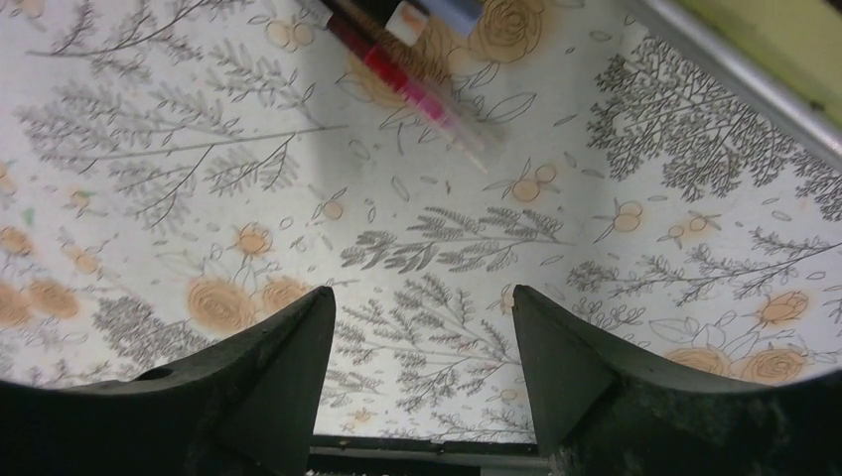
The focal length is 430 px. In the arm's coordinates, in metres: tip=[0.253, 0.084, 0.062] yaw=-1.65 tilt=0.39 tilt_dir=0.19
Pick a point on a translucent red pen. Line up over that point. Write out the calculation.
Translucent red pen: at (460, 133)
Spot straight below the gripper: (438, 221)
Gap right in the image ≈ 0.010 m
Gap up in the image ≈ 0.043 m
Image right, in the arm's axes = (cos(yaw), sin(yaw)) = (cos(-1.65), sin(-1.65)) = (-0.079, -0.997)
Image up, in the arm's axes = (-sin(yaw), cos(yaw)) = (0.997, -0.079)
Move = gap right × image right + gap up × image up = 0.010 × (-0.079, -0.997) + 0.043 × (0.997, -0.079) = (0.042, -0.013) m
Goal = tip + move = (0.253, 0.084) + (0.042, -0.013) = (0.295, 0.071) m
Distance to move = √(0.042² + (-0.013)²) = 0.044 m
Lined up before the move (within 0.02 m)? 0.044 ≥ 0.02, so no
